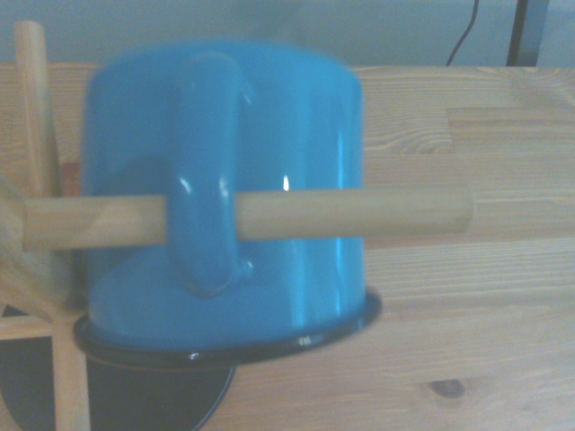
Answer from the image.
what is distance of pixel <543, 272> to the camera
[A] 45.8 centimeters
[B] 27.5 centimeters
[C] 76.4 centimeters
[A] 45.8 centimeters
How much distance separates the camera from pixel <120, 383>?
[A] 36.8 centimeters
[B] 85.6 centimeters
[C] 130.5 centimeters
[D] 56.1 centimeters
[A] 36.8 centimeters
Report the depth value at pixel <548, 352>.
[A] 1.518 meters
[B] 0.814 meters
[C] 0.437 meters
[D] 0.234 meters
[C] 0.437 meters
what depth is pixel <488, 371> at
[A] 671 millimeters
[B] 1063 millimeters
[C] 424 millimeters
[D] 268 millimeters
[C] 424 millimeters
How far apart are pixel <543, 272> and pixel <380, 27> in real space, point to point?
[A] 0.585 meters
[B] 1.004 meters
[A] 0.585 meters
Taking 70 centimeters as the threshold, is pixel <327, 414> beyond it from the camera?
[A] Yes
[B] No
[B] No
